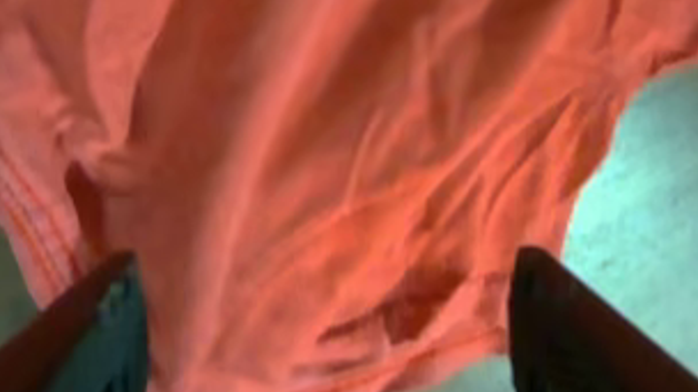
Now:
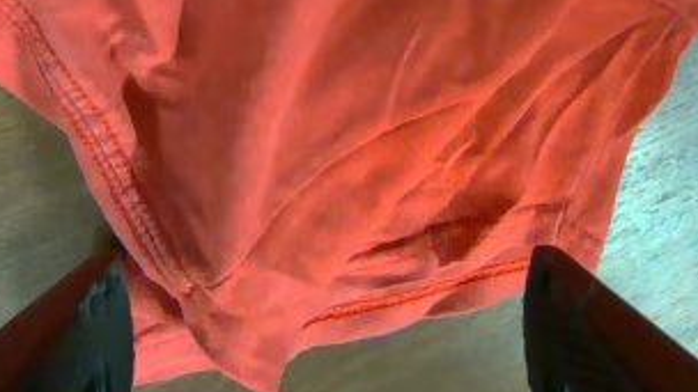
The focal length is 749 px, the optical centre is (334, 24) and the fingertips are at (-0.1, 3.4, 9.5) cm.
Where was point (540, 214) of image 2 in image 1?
[488, 283]
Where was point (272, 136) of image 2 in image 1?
[232, 228]
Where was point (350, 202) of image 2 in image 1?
[307, 292]
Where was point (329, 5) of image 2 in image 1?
[292, 89]
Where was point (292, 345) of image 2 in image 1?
out of view
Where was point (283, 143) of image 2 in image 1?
[243, 234]
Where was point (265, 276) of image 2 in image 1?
[222, 380]
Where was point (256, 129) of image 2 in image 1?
[217, 222]
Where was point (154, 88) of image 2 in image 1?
[103, 176]
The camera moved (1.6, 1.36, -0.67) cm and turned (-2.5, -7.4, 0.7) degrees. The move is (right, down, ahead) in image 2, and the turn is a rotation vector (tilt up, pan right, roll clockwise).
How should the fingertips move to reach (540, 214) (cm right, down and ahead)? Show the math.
In image 1: (488, 283)
Lens distortion: small
Without the rotation = (488, 283) rotated by (2.5, 7.4, -0.7) degrees = (592, 253)
Disparity in x = 592 - 540 = 52 px
Pixels from centre = 592 - 334 = 258 px
Depth = (focal length * move right - pixels from centre * move ahead) / disparity = (749 * 1.6 - 258 * (-0.67)) / 52 = (1198.4 - (-172.86)) / 52 = 1371.26 / 52 = 26.4 cm
Right of the camera = (x - centre x) * depth / focal length = (540 - 334) * 26.4 / 749 = 7.3 cm
Down from the camera = (y - centre y) * depth / focal length = (214 - 24) * 26.4 / 749 = 6.7 cm
Offset = (right, down, depth) - fingertips = (7.3, 6.7, 26.4) - (-0.1, 3.4, 9.5) = (7.4, 3.3, 16.9) cm
Would closing now pinch that exact spot? no
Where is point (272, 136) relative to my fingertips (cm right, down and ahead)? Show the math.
In image 1: (232, 228)
Lens distortion: small
Without the rotation = (232, 228) rotated by (2.5, 7.4, -0.7) degrees = (332, 192)
Disparity in x = 332 - 272 = 60 px
Pixels from centre = 332 - 334 = -2 px
Depth = (focal length * move right - pixels from centre * move ahead) / disparity = (749 * 1.6 - (-2) * (-0.67)) / 60 = (1198.4 - 1.34) / 60 = 1197.06 / 60 = 20.0 cm
Right of the camera = (x - centre x) * depth / focal length = (272 - 334) * 20.0 / 749 = -1.7 cm
Down from the camera = (y - centre y) * depth / focal length = (136 - 24) * 20.0 / 749 = 3.0 cm
Offset = (right, down, depth) - fingertips = (-1.7, 3.0, 20.0) - (-0.1, 3.4, 9.5) = (-1.6, -0.4, 10.5) cm
Would closing now pinch that exact spot? no
